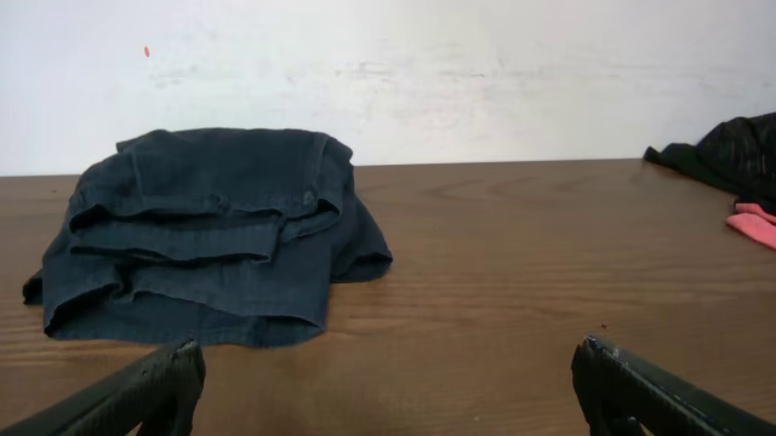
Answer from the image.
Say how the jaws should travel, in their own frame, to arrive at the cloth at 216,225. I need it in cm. Left: 16.2 cm, down: 9.3 cm, forward: 25.2 cm
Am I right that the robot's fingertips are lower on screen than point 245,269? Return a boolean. True
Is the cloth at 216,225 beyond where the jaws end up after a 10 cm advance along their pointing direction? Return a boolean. True
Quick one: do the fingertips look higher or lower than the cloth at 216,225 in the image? Lower
